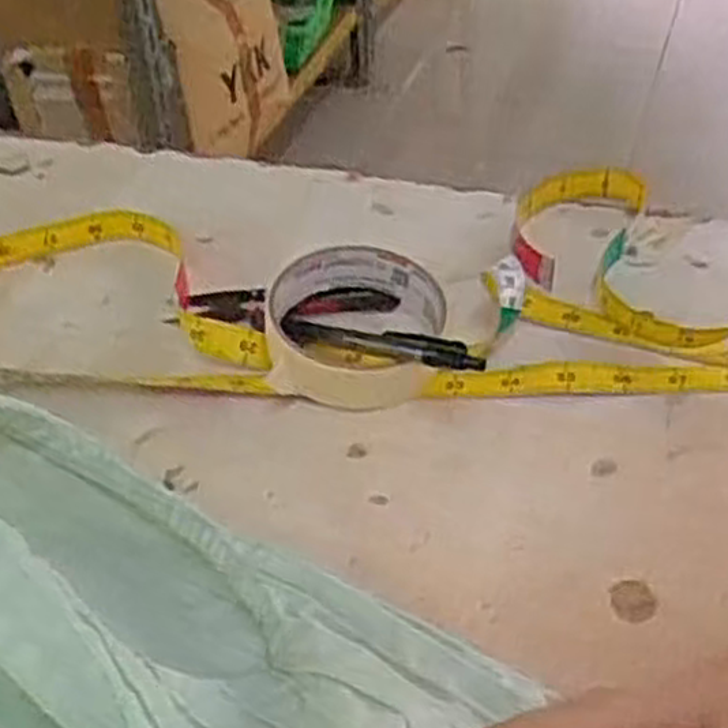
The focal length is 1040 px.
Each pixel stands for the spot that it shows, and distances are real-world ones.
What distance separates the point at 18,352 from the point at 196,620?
197mm

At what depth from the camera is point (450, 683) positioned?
0.327 m

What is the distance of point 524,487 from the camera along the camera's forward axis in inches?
16.73

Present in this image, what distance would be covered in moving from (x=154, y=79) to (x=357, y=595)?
4.512ft

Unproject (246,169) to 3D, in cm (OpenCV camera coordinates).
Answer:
(-7.2, -11.7, 64.7)

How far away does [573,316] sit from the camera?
50.6 cm

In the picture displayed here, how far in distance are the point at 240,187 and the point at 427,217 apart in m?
0.120

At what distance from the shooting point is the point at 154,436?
0.459 m

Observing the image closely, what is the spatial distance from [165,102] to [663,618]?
1427 mm

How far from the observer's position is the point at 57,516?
1.372 ft

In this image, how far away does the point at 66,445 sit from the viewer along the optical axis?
16.70 inches

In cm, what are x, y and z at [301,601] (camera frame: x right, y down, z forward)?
(-2.2, 8.3, 35.7)

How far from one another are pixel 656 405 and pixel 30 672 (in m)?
0.282

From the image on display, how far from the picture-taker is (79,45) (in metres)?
1.587

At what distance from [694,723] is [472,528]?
0.758 ft

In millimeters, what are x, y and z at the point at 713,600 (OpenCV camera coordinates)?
(128, 87, 375)

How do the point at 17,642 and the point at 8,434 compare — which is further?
the point at 8,434

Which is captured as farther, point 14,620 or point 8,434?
point 8,434

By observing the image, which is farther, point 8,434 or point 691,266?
point 691,266

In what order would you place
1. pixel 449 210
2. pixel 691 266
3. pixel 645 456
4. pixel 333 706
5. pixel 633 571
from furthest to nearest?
pixel 449 210 → pixel 691 266 → pixel 645 456 → pixel 633 571 → pixel 333 706

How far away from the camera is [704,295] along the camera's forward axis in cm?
52.7

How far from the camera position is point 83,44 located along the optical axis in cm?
158.3

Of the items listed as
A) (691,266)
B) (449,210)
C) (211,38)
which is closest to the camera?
(691,266)
